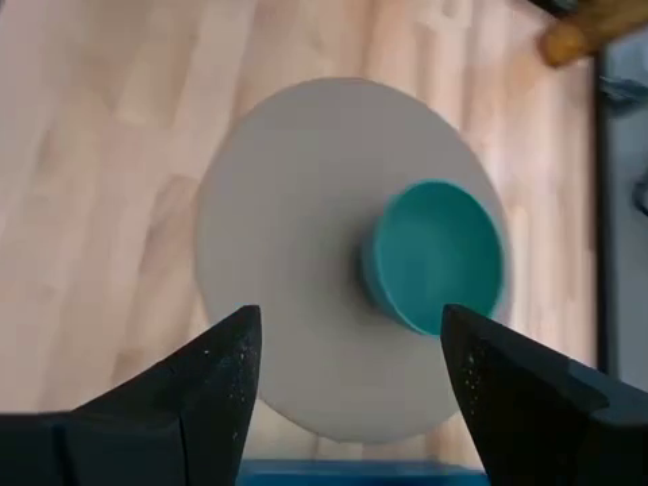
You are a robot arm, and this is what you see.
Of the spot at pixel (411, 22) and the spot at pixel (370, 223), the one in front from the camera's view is the spot at pixel (370, 223).
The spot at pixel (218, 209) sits 15.4 inches from the camera.
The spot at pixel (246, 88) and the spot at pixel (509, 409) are 16.1 inches apart.
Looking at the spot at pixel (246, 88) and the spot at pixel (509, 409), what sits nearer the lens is the spot at pixel (509, 409).
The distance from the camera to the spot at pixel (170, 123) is 15.3 inches.
